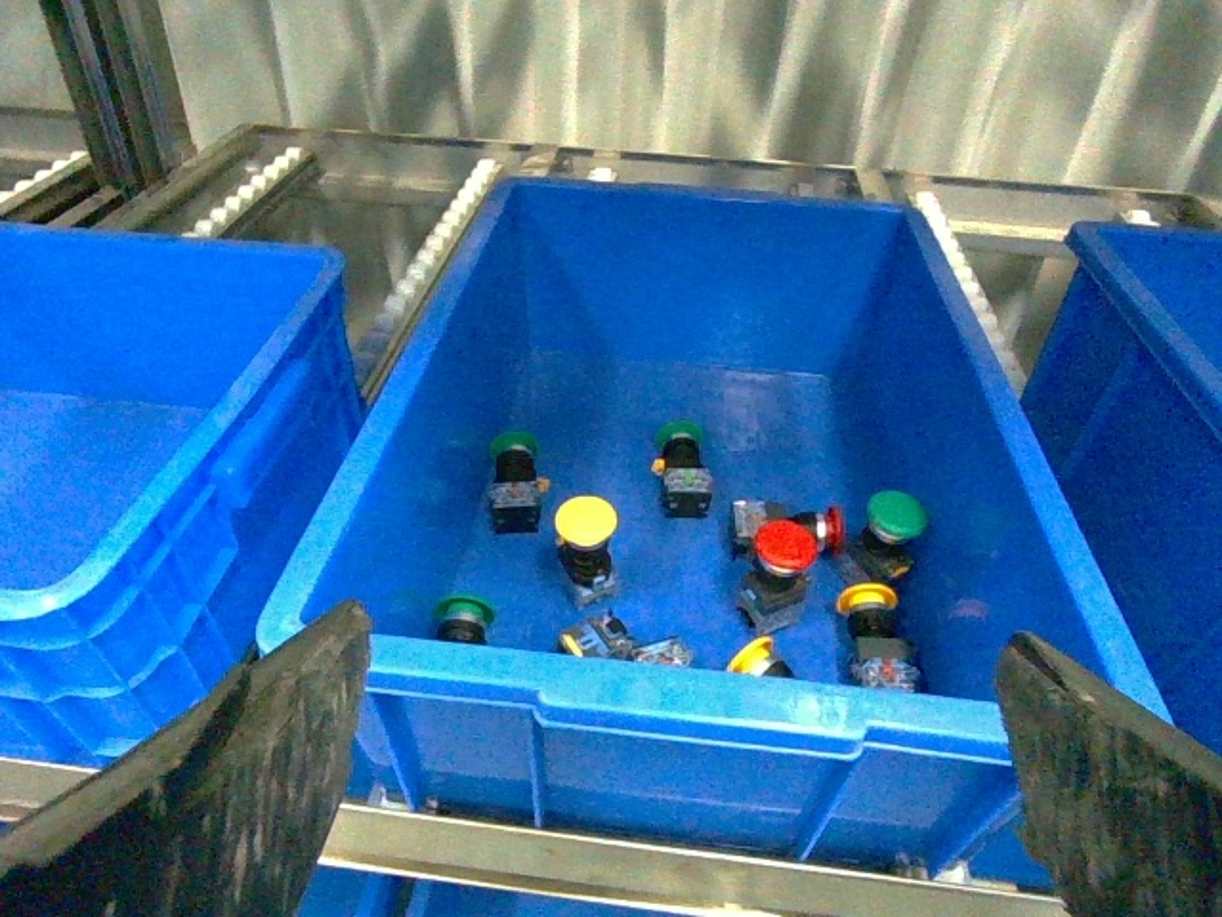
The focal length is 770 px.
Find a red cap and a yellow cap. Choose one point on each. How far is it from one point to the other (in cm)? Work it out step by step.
Red cap: pixel (787, 545), depth ~ 48.4 cm
Yellow cap: pixel (587, 520), depth ~ 49.8 cm
Offset in the image plane ~ 12.8 cm
Depth offset = 49.8 - 48.4 = 1.4 cm
Straight-line distance = sqrt(offset in the image plane**2 + depth offset**2) = sqrt(12.8**2 + 1.4**2) = 12.9 cm
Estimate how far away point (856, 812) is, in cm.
34.9
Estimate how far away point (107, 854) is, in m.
0.06
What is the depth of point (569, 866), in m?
0.37
